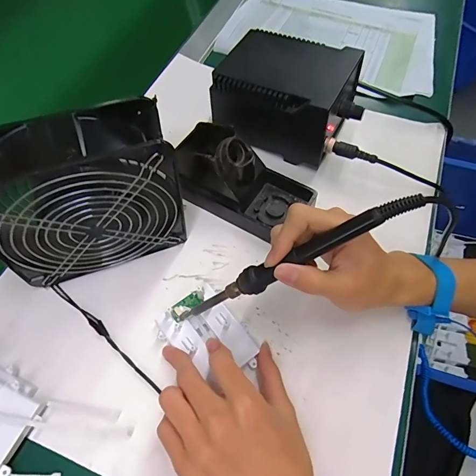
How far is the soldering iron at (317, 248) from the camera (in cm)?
27.8
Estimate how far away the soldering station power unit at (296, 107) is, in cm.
42.4
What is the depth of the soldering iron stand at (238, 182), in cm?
38.2
